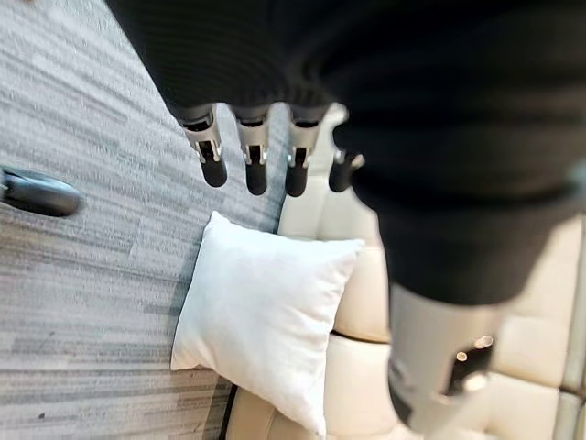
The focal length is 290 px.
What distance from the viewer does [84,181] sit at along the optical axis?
0.538 meters

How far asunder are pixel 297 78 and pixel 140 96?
2.129ft

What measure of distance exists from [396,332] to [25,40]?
70.1 cm

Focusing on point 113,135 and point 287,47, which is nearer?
point 287,47

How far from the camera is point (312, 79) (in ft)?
0.211

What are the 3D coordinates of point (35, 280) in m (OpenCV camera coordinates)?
(-0.461, 0.077, 0.505)

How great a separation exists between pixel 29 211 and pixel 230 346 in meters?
0.435

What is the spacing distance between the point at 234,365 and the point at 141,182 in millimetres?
433

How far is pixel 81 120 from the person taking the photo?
1.717ft

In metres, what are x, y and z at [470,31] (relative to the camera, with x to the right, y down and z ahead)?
(0.024, -0.029, 0.040)

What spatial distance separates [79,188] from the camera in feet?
1.750

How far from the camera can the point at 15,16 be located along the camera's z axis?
1.462 feet

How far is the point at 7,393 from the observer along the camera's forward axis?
1.620 feet

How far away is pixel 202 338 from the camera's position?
2.149 feet

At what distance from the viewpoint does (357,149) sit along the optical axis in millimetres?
63

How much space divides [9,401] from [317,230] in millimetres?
697

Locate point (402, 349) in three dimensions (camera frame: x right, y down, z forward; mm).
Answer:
(24, 25, 64)

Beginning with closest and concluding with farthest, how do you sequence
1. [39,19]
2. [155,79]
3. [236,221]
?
[155,79], [39,19], [236,221]

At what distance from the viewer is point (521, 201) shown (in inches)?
1.89

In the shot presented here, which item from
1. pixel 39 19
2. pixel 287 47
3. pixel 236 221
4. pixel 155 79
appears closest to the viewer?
pixel 287 47

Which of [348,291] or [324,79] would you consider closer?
[324,79]

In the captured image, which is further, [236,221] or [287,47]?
[236,221]

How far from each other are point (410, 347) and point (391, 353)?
0.014 meters
